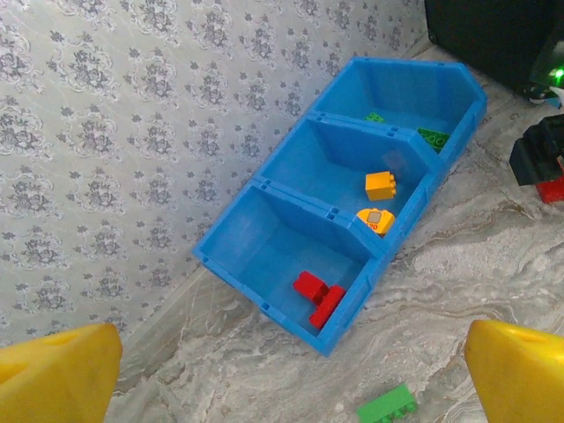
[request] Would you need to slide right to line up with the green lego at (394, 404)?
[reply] Yes.
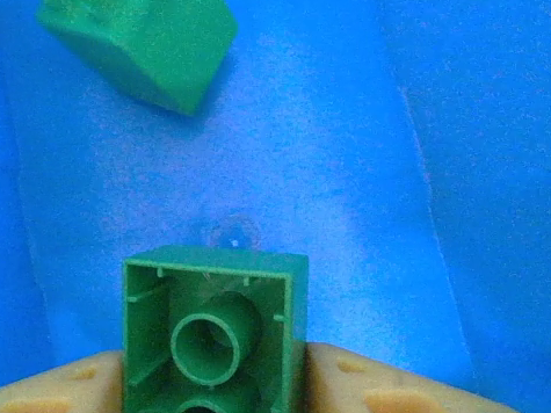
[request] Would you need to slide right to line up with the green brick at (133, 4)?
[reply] No.
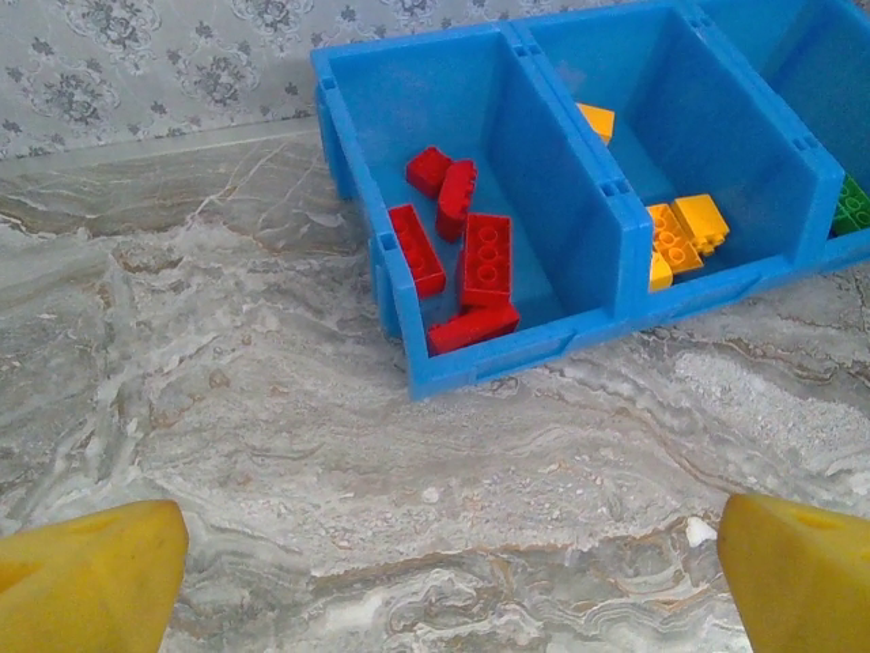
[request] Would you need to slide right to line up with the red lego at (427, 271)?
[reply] No.
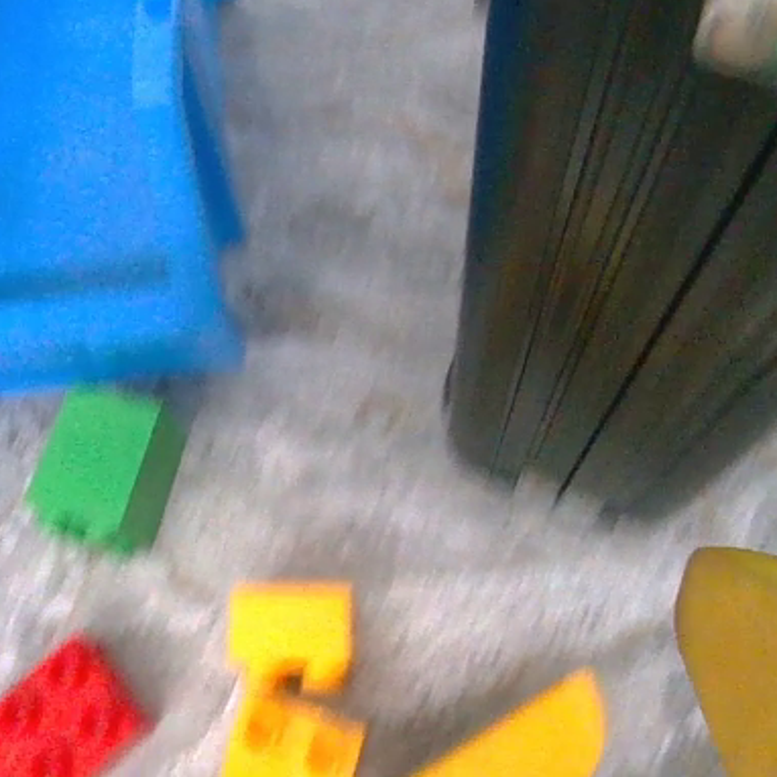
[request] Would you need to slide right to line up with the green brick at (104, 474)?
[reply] No.
